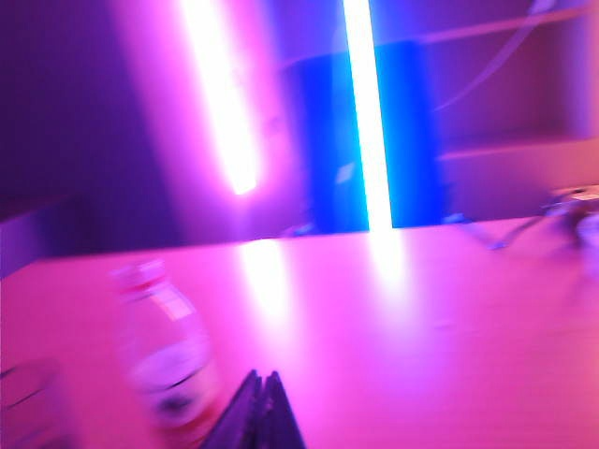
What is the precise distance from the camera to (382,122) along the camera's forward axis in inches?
50.38

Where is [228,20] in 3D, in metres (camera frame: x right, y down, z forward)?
(-0.247, -0.661, 1.392)

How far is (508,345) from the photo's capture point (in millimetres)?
532

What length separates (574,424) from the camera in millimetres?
409

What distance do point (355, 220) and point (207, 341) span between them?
85.9 centimetres

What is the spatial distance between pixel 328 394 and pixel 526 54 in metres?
1.580

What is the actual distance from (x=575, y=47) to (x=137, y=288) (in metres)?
1.634

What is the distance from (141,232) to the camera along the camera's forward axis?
7.625ft

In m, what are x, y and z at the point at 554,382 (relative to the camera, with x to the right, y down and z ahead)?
(0.271, 0.173, 0.463)

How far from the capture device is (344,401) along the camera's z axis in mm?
486

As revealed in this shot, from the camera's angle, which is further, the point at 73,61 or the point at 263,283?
the point at 73,61

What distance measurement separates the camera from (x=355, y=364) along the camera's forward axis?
0.544m

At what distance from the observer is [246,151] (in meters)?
1.571

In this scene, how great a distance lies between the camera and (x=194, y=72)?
1.484 meters

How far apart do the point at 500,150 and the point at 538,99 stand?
0.348m

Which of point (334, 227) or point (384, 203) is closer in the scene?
point (384, 203)

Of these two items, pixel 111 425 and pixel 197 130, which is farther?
pixel 197 130

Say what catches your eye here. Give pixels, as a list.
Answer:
- mineral water bottle [168, 360]
